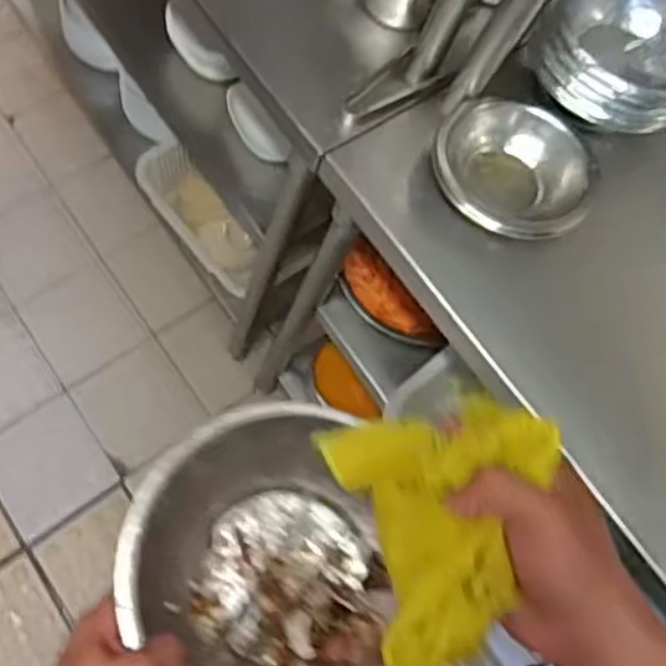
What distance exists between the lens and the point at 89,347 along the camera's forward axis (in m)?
1.511

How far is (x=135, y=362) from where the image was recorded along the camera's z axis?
1.519m

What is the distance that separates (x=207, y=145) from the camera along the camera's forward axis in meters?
1.214

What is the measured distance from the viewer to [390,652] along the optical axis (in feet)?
1.427

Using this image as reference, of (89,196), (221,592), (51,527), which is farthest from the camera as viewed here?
(89,196)

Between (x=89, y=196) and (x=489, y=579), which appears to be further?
(x=89, y=196)

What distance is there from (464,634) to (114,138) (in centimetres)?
138.8

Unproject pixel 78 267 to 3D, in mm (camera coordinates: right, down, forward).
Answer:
(-517, -133, 1543)

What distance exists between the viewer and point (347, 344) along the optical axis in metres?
1.115

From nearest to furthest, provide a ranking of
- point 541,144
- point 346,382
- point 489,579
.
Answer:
point 489,579, point 541,144, point 346,382

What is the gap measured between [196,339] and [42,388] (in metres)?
0.312

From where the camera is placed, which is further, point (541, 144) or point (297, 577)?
point (541, 144)

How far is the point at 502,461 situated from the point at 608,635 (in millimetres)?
92

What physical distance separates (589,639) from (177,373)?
1.179 metres

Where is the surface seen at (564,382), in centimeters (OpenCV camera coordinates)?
(22.0, 4.5, 81.9)

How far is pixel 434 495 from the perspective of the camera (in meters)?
0.437

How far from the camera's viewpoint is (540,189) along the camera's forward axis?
804mm

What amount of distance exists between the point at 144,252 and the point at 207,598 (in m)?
1.050

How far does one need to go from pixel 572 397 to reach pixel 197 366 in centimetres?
86.4

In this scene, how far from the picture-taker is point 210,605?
607 millimetres

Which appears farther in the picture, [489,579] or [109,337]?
[109,337]

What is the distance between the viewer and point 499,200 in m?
0.788

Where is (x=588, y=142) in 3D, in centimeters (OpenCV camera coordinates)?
(25.3, -19.5, 83.0)
